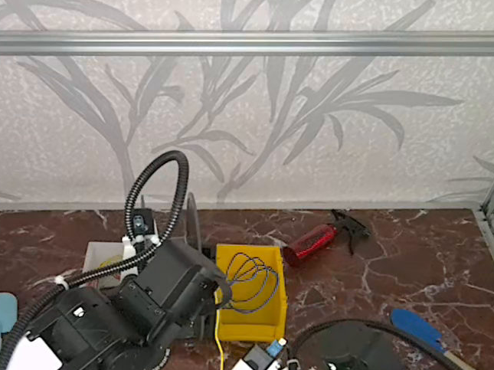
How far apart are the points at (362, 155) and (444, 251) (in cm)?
26.1
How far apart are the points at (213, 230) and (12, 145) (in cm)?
44.9
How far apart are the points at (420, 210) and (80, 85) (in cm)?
76.4
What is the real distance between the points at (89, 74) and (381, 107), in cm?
56.2
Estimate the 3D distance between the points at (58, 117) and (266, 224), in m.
0.48
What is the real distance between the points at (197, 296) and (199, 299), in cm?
0.4
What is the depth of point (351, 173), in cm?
122.7
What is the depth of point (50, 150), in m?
1.17
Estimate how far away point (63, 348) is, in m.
0.45
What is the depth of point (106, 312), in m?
0.47
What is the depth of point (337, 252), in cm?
116.7
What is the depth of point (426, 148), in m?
1.17
